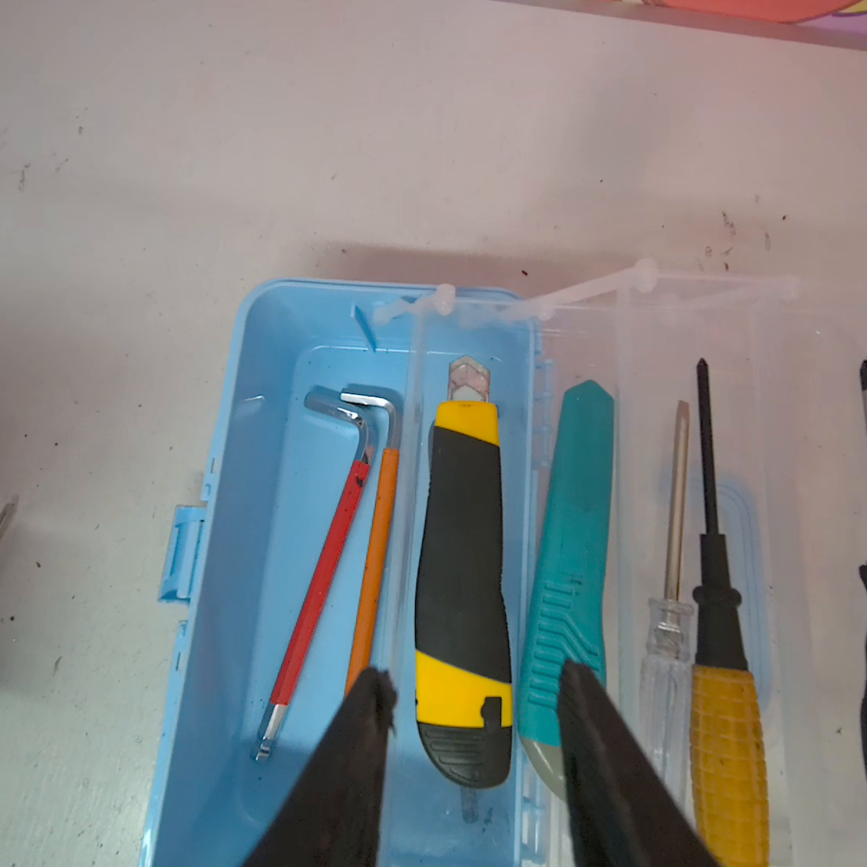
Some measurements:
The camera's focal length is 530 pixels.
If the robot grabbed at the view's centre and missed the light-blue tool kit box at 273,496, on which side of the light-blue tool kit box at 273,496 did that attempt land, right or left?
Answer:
right
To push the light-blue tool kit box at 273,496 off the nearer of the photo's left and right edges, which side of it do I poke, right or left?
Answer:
right
